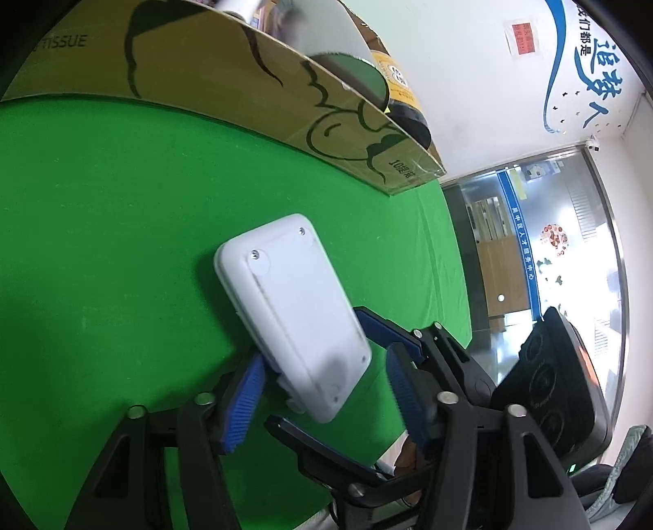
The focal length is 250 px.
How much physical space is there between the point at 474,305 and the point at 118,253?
106.44 inches

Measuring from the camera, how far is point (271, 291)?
0.334ft

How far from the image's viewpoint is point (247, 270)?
0.10 m

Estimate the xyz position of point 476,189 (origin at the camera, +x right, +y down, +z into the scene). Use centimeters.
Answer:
(156.0, -96.8, 213.9)

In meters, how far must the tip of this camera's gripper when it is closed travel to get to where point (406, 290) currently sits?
0.17

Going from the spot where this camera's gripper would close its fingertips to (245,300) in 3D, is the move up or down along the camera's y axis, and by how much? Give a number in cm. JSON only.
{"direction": "up", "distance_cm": 2.8}

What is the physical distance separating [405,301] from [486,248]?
8.027 feet

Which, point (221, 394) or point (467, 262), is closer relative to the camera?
point (221, 394)

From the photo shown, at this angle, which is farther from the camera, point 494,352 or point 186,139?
point 494,352

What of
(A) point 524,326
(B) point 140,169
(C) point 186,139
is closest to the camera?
(B) point 140,169

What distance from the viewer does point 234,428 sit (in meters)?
0.06

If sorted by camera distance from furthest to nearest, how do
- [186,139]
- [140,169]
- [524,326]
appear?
[524,326], [186,139], [140,169]

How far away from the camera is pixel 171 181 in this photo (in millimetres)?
103

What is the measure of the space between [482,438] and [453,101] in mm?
1708

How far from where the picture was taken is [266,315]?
0.10m

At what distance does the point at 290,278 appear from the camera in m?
0.11

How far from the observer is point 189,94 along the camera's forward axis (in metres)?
0.10

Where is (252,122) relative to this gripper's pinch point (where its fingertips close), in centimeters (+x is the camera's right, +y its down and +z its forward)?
(-4.8, -13.9, 0.5)

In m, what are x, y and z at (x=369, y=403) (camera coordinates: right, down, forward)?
(0.036, 0.100, 0.191)

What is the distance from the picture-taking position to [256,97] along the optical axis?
0.373 feet

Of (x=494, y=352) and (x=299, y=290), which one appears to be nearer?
(x=299, y=290)

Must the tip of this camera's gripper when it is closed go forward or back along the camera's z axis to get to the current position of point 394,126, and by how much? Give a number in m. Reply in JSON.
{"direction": "forward", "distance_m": 0.031}

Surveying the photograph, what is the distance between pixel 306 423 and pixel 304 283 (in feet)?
0.29

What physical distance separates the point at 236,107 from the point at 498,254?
2.62 meters

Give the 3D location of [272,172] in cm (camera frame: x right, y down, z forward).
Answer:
(-3.6, -7.5, 15.6)

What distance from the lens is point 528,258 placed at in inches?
72.23

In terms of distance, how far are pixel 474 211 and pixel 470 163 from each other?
1.742 ft
